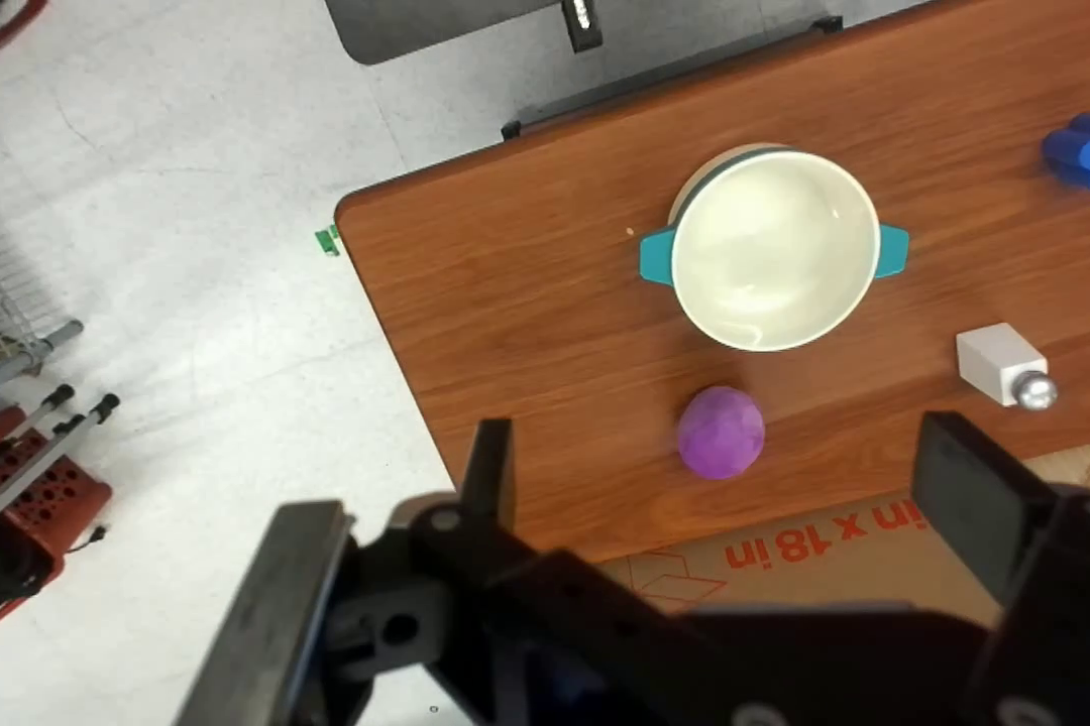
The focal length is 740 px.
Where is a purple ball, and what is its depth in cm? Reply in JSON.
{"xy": [723, 433], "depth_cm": 53.3}
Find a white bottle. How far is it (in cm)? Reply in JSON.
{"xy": [1000, 366], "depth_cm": 47.1}
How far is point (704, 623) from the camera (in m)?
0.095
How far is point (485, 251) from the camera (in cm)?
51.8
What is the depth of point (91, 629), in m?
1.625
